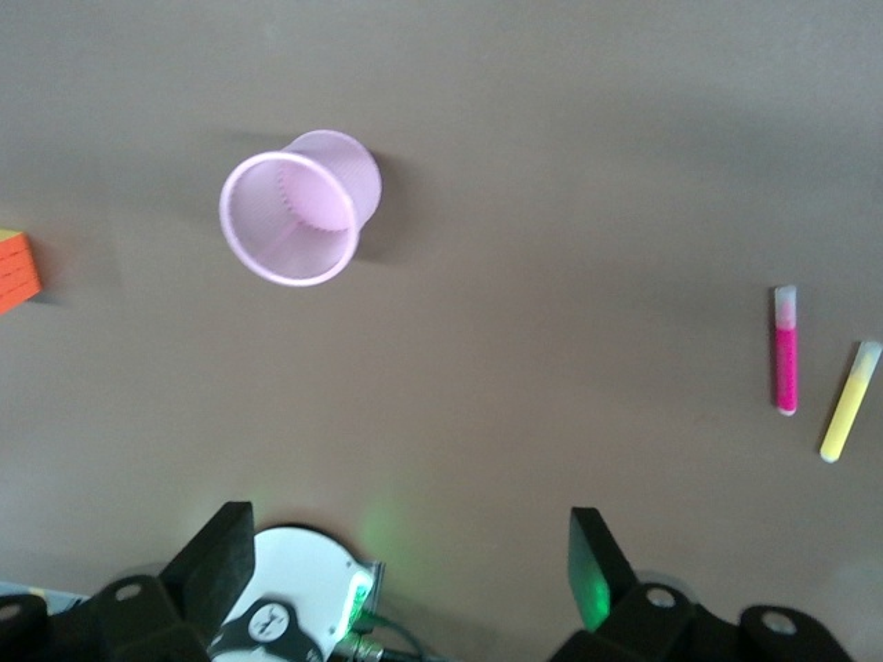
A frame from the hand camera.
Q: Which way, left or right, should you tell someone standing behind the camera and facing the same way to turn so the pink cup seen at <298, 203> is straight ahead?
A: left
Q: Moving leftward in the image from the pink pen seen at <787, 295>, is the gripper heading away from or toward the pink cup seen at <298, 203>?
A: toward
